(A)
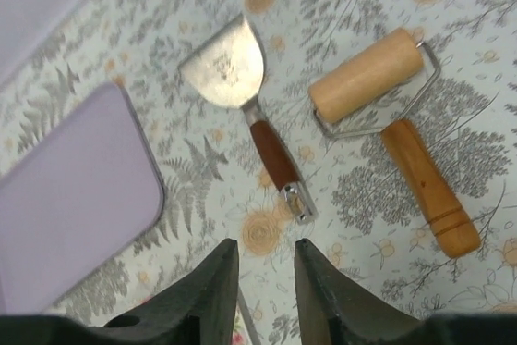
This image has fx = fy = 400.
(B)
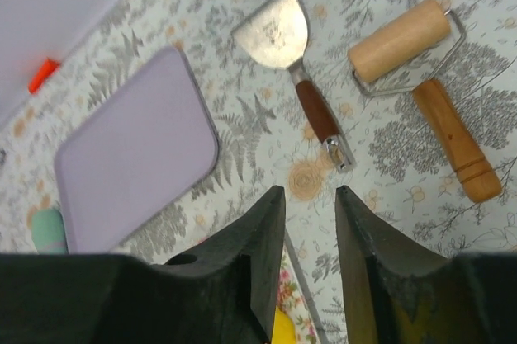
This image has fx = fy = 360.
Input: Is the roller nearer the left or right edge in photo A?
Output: right
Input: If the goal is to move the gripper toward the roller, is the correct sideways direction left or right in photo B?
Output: right
